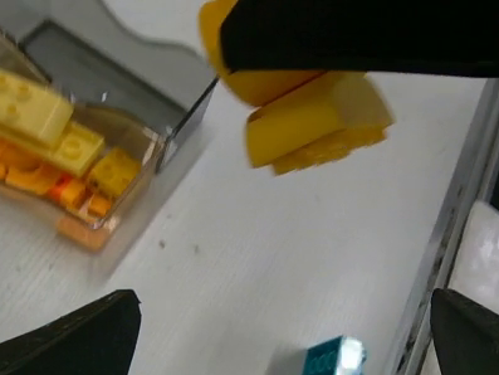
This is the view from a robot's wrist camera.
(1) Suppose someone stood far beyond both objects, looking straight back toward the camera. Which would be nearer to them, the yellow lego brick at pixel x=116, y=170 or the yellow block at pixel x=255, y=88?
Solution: The yellow lego brick
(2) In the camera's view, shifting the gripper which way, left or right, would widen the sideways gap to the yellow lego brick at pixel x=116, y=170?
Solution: Right
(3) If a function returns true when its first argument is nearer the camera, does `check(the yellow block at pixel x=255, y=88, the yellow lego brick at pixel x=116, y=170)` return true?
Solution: Yes
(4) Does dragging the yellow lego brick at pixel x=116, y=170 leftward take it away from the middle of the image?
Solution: Yes
